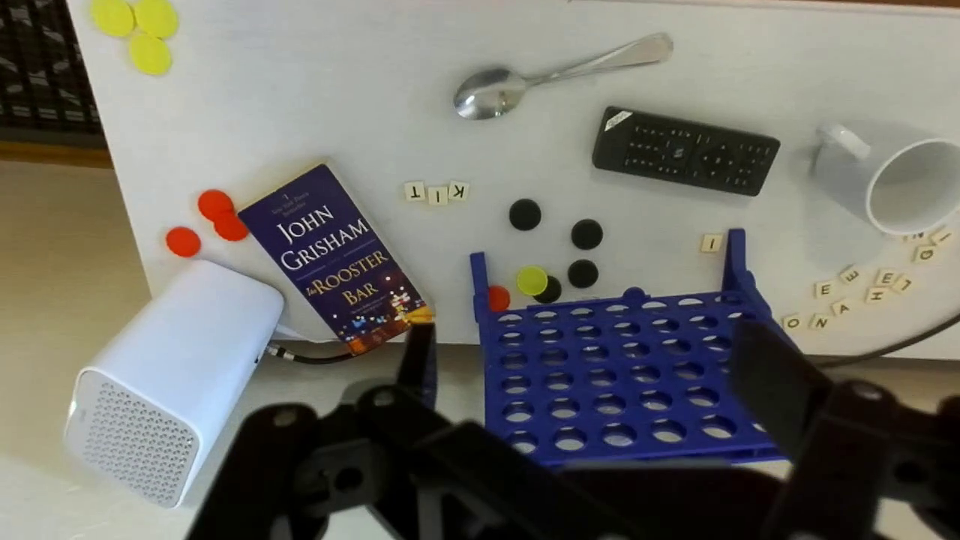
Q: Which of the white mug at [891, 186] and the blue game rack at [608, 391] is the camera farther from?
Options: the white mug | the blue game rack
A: the white mug
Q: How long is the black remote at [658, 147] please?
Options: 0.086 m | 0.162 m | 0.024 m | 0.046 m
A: 0.162 m
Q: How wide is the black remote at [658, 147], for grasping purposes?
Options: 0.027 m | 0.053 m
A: 0.053 m
